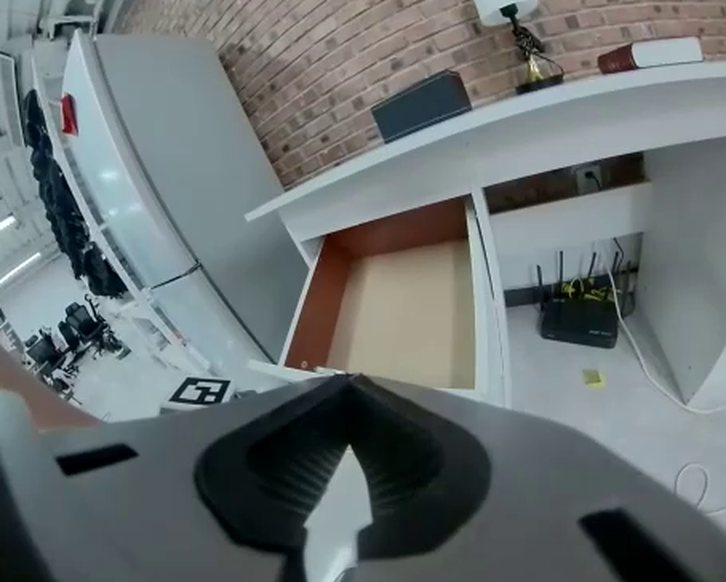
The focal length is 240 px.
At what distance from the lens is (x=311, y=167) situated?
0.889m

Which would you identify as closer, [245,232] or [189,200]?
[189,200]

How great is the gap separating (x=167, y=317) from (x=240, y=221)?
0.627 meters

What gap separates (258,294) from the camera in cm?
78.1

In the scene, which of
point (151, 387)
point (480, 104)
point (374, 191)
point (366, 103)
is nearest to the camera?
point (374, 191)

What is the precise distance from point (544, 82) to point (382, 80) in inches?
18.80

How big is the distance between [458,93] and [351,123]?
469 millimetres

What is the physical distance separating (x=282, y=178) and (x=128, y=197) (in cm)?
63.3

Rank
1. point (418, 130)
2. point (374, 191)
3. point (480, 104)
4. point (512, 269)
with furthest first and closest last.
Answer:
point (512, 269) > point (480, 104) > point (418, 130) > point (374, 191)

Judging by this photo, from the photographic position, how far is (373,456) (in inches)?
3.77

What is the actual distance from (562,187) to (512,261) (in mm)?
303

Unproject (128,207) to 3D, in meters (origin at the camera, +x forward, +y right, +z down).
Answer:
(0.495, -0.680, -0.224)

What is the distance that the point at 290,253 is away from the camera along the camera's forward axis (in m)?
0.928

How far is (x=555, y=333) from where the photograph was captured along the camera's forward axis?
27.30 inches

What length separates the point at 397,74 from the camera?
22.69 inches

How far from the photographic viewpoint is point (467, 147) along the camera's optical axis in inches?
9.33

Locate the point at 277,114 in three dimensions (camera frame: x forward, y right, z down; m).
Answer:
(0.778, -0.341, -0.704)

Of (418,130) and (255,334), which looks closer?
(418,130)

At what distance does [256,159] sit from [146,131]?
418 mm

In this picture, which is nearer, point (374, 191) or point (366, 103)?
point (374, 191)

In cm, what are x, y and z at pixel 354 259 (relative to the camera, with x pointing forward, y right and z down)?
(50.3, -1.8, -6.5)

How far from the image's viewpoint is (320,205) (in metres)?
0.363

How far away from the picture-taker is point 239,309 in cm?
70.8
